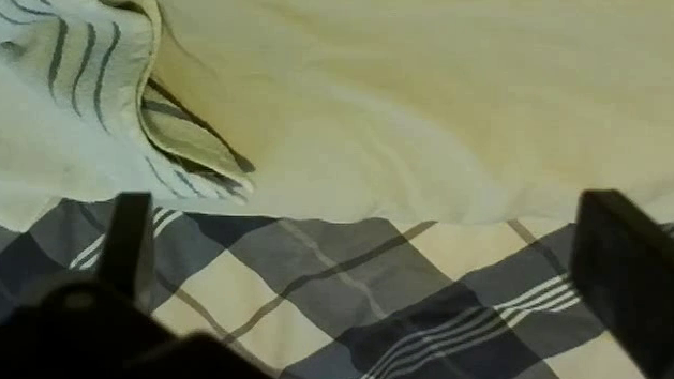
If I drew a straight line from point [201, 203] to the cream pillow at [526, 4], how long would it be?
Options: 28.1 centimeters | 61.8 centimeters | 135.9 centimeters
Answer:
28.1 centimeters
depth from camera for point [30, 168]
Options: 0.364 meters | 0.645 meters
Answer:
0.645 meters
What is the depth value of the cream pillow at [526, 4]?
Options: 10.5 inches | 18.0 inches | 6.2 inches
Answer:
18.0 inches
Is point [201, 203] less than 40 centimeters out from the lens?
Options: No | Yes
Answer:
No
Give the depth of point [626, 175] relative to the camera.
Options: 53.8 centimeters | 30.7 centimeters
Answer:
53.8 centimeters
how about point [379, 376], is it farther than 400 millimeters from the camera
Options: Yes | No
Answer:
Yes
